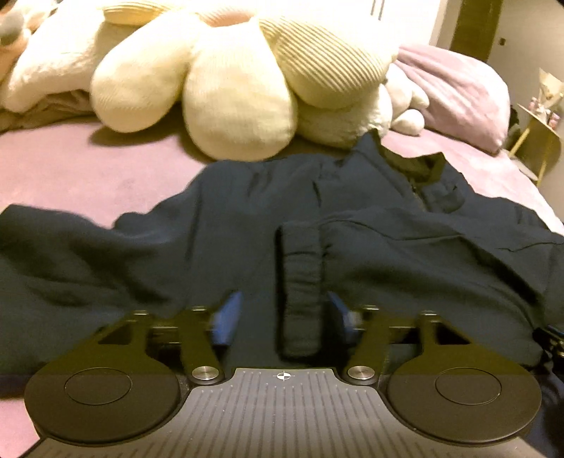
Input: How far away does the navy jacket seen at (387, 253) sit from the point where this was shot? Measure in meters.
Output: 0.164 m.
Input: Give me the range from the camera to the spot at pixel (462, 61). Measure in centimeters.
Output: 47.8 cm.
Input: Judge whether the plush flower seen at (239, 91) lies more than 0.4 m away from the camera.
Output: No.
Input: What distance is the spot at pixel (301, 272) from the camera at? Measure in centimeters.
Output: 15.0 cm.
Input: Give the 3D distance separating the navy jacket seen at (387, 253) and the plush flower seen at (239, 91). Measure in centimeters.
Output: 23.7 cm.
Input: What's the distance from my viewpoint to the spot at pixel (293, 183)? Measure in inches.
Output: 8.9 in.
